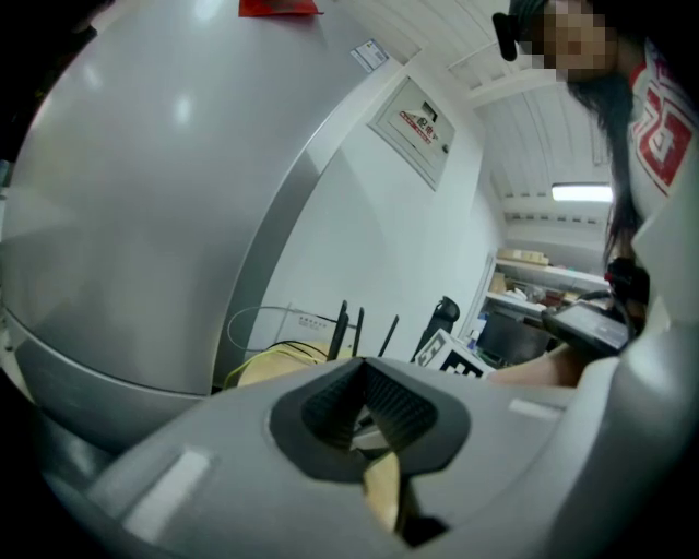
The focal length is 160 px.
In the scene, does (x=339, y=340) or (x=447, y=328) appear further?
(x=447, y=328)

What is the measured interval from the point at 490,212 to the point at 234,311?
238.4cm

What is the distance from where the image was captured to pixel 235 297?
1.935ft

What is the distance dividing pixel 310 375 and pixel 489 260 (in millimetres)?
2148

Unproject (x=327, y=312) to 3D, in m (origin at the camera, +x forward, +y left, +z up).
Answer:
(0.614, 0.103, -0.133)

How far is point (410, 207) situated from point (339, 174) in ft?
1.137

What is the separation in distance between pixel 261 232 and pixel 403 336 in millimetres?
844

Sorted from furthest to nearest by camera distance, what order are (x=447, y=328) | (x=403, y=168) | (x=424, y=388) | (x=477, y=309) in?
(x=477, y=309), (x=447, y=328), (x=403, y=168), (x=424, y=388)

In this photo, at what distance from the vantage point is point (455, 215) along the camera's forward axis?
84.2 cm

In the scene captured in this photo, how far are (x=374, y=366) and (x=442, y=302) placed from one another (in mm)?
1156

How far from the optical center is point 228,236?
0.182 meters

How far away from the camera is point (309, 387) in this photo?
0.224 feet

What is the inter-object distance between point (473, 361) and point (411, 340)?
0.789 metres

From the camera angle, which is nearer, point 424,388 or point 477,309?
point 424,388

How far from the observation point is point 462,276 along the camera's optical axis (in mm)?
1360

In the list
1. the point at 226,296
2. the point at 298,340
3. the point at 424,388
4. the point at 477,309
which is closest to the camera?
the point at 424,388

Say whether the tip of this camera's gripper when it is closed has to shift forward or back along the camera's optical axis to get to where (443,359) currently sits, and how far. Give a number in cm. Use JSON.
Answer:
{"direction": "forward", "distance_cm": 4.8}

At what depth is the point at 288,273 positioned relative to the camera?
0.526 meters

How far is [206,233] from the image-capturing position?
164 millimetres

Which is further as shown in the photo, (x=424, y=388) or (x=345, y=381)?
(x=345, y=381)

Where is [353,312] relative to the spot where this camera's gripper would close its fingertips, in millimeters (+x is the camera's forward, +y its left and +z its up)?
(555, 11, -90)

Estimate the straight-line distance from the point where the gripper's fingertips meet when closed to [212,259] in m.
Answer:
0.219

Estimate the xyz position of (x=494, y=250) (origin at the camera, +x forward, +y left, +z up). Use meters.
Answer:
(1.539, -1.596, 0.312)

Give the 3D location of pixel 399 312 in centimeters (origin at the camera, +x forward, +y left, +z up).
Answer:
(78.3, -22.0, -17.2)

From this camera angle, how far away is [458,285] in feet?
4.436

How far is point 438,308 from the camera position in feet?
3.451

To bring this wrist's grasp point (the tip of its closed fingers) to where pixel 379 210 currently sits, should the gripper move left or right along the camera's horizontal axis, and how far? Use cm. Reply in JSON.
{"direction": "right", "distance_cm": 9.2}
